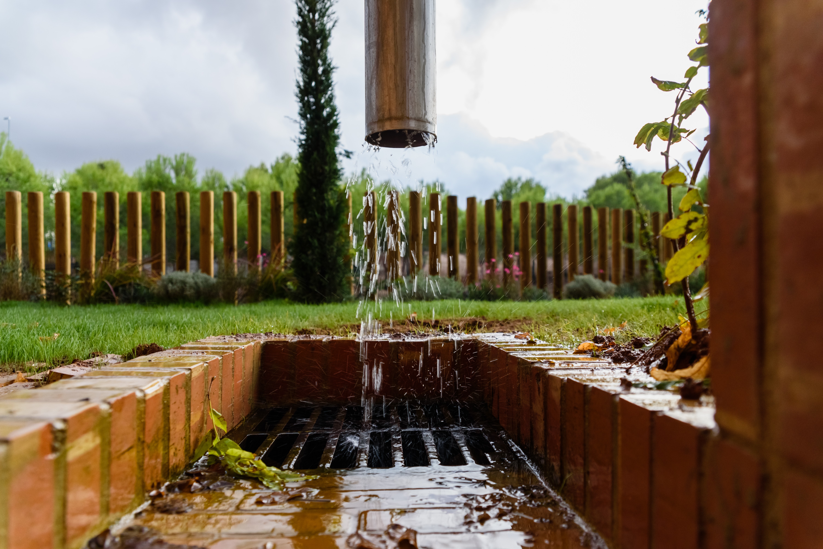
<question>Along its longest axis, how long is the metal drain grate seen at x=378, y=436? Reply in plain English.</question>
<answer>That's around 31.2 cm.</answer>
